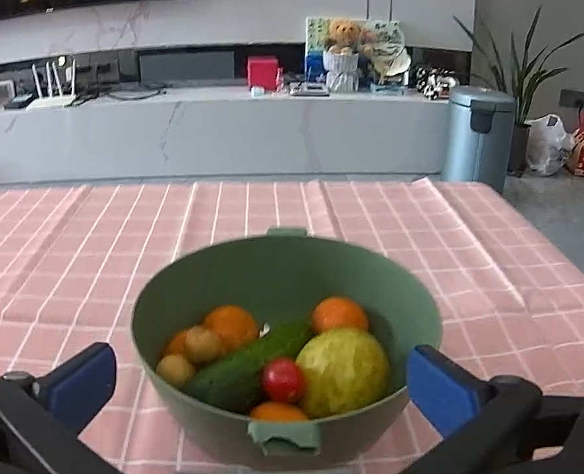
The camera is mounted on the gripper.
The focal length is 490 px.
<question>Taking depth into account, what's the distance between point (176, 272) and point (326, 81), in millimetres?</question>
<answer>Approximately 1696 mm</answer>
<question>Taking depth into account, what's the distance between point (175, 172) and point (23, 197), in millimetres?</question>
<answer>Approximately 1220 mm</answer>
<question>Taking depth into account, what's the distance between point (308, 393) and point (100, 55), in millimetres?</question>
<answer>Approximately 1969 mm</answer>
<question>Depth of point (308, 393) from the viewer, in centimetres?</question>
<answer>Approximately 28.7 cm</answer>
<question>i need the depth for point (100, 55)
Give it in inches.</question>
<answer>Approximately 73.4 in</answer>
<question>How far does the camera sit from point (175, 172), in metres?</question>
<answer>Approximately 1.864 m</answer>
